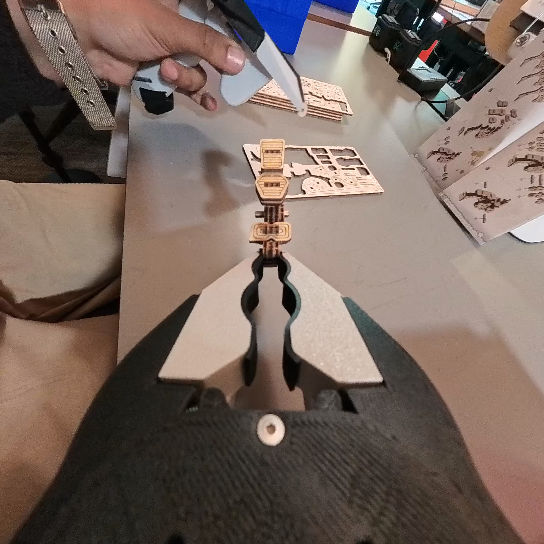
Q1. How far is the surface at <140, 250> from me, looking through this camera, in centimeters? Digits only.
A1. 17.9

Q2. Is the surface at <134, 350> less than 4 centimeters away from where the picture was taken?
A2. no

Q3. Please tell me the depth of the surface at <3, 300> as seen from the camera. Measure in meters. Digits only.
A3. 0.253

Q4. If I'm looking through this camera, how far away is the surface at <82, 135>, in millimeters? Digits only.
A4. 1197

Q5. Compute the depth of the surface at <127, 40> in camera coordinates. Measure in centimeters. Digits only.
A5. 17.2

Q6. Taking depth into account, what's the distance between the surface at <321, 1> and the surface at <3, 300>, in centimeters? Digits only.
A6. 110.8

